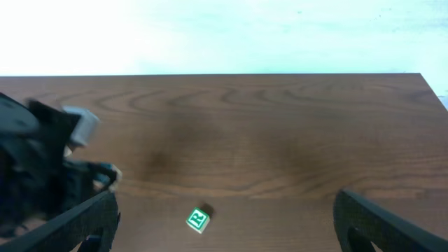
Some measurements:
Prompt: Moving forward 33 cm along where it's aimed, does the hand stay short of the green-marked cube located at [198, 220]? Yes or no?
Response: no

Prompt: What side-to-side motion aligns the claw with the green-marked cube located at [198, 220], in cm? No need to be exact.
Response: left: 4 cm

